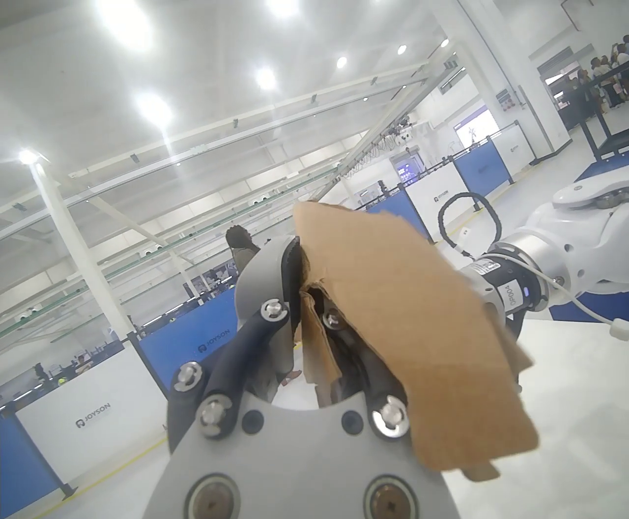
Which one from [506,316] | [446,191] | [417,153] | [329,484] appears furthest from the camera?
[417,153]

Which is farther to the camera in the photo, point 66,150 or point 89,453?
point 66,150

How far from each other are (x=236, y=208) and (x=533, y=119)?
683.0 cm

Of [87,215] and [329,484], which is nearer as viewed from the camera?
[329,484]

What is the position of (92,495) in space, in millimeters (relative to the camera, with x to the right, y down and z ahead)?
(-2287, 2531, 2180)

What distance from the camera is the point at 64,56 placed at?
96.37 inches

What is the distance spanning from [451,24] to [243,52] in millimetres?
4064

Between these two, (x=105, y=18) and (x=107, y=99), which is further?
(x=107, y=99)

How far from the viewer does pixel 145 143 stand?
4.064 meters

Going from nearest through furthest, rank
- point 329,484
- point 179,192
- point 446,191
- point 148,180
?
1. point 329,484
2. point 446,191
3. point 148,180
4. point 179,192

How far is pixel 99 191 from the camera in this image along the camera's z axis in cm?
387.1

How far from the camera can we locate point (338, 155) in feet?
21.459

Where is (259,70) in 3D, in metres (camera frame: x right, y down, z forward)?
(-0.797, -3.304, 3.978)

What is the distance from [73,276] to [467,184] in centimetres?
750.3

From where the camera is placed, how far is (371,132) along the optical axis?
6297mm

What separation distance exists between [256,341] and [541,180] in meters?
5.398

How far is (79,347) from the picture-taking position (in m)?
4.301

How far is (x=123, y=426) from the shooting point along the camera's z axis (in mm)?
2611

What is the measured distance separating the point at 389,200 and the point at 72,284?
594.2 cm

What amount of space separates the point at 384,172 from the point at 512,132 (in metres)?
2.794

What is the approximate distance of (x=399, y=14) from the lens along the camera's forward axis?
414.8cm

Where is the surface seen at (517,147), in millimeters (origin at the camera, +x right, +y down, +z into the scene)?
(4357, -2295, 4530)

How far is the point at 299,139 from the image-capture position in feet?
19.744
